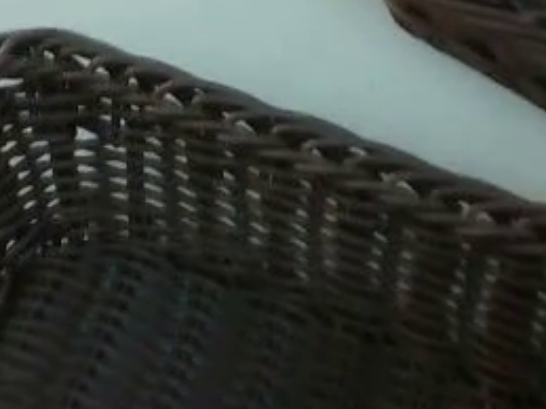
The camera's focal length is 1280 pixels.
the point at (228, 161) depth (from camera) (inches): 13.9
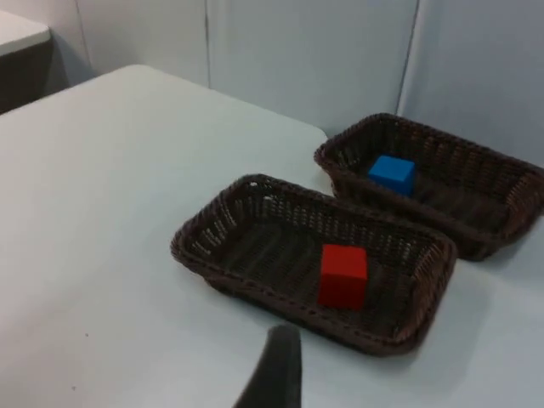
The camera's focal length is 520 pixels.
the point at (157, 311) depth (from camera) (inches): 22.8
